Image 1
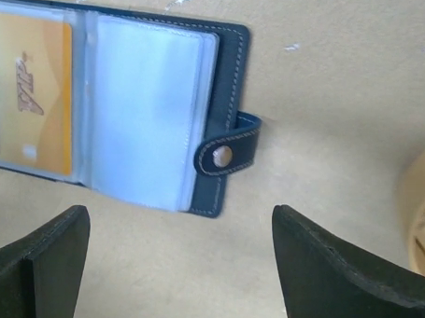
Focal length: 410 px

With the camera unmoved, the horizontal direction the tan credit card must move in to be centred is right.
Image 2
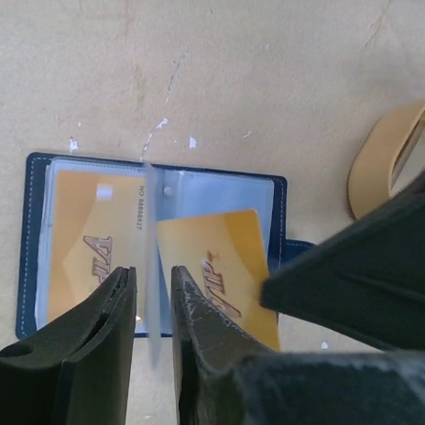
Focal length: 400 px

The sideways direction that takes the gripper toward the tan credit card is left.
